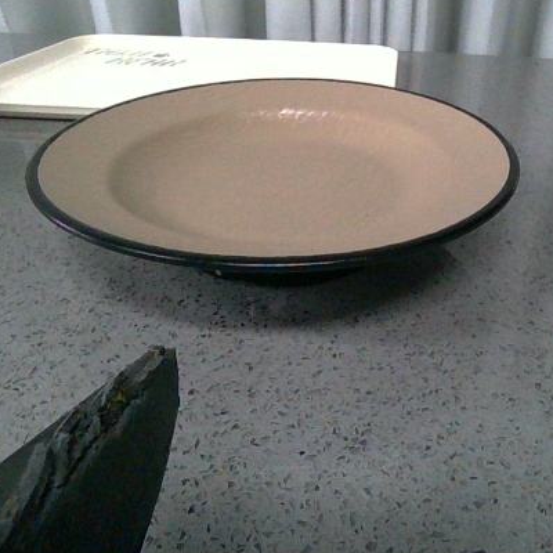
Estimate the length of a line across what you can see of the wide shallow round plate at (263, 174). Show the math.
Real size: about 20.5 cm
Opposite edges: (28, 184), (517, 168)
Size in the image = sqrt((517 - 28)^2 + (184 - 168)^2) = 489 px
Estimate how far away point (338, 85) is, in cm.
34.4
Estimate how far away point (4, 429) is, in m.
0.177
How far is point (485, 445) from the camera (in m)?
0.173
